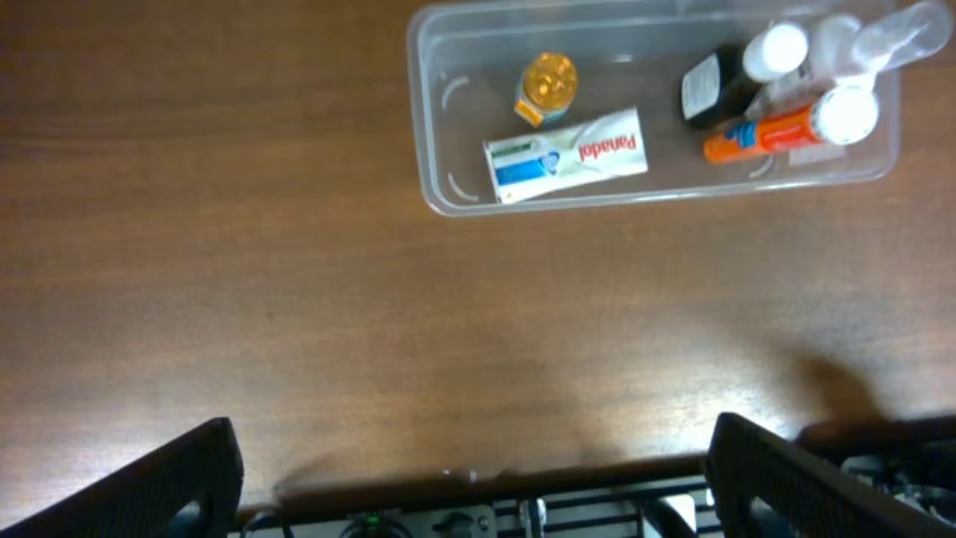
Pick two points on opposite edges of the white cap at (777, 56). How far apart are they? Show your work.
Real size ≈ 2.9 cm
Edges: (764, 30), (786, 73)
Apparent size = √((786 − 764)² + (73 − 30)²) = 48 px
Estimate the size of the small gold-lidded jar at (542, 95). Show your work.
Real size ≈ 5.2 cm
Edges: (530, 121), (563, 55)
Apparent size = √((563 − 530)² + (121 − 55)²) = 74 px
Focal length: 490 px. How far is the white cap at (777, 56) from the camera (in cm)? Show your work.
Distance = focal length × real size / apparent size = 490 × 2.9 / 48 = 29.6 cm
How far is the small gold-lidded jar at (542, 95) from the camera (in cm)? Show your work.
Distance = focal length × real size / apparent size = 490 × 5.2 / 74 = 34.4 cm
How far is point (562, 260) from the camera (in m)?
0.413
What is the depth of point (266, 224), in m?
0.396
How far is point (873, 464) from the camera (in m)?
0.420
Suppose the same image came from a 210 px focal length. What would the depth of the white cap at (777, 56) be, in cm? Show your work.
Distance = focal length × real size / apparent size = 210 × 2.9 / 48 = 12.7 cm
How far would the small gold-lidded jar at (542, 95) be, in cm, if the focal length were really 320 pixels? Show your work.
Distance = focal length × real size / apparent size = 320 × 5.2 / 74 = 22.5 cm
